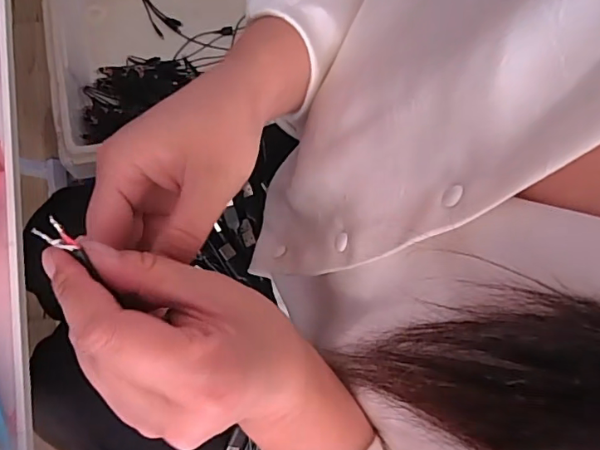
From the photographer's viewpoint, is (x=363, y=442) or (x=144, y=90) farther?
(x=144, y=90)

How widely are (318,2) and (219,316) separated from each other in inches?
7.64

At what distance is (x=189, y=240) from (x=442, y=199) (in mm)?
115

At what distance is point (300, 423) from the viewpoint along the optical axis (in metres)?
0.248

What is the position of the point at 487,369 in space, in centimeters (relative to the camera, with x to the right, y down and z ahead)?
(6.8, 5.4, 20.1)

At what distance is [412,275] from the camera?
240mm

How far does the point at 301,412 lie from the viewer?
0.244 meters

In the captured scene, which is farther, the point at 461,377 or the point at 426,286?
the point at 426,286

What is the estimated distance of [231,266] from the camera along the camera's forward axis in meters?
0.450

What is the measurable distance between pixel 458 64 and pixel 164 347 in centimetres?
16.1

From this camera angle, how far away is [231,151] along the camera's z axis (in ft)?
0.830

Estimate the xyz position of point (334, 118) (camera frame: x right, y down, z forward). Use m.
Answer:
(0.018, -0.060, 0.295)

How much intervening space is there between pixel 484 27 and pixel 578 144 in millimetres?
57

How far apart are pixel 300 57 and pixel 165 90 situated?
655mm

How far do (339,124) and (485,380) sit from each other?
5.90 inches

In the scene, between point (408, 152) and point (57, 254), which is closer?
point (57, 254)

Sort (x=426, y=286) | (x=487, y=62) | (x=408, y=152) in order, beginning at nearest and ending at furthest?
1. (x=487, y=62)
2. (x=426, y=286)
3. (x=408, y=152)

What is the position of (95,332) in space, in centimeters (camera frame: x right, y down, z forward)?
(-7.1, 3.7, 17.1)

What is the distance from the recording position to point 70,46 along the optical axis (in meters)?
0.919

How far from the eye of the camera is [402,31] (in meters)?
0.256

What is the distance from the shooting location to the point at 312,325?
32.0cm

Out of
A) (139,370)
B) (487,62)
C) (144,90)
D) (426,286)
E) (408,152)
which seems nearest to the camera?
(139,370)

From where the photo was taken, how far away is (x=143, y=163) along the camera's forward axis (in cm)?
23.5
